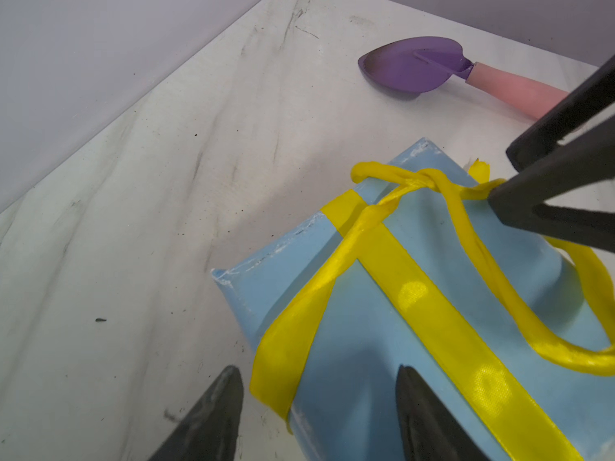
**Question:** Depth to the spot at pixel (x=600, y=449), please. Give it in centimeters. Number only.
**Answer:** 8.6

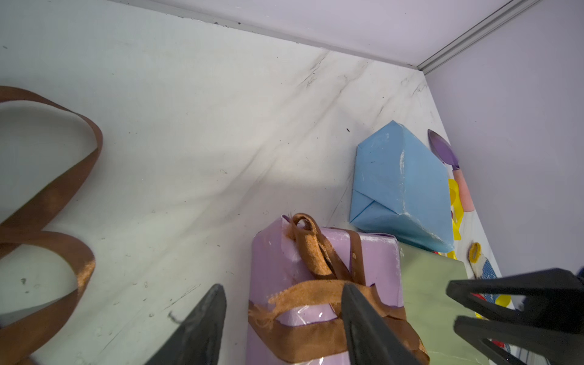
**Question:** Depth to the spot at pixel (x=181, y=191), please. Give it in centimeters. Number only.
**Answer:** 19.2

